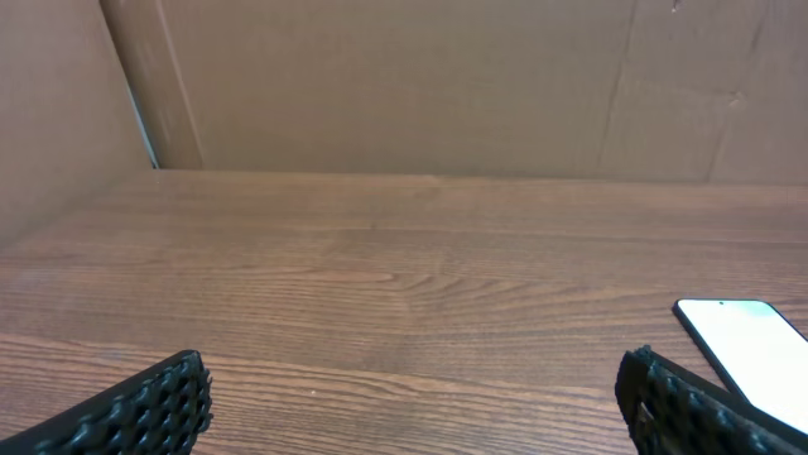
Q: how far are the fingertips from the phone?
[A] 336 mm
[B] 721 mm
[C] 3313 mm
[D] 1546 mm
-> [A]
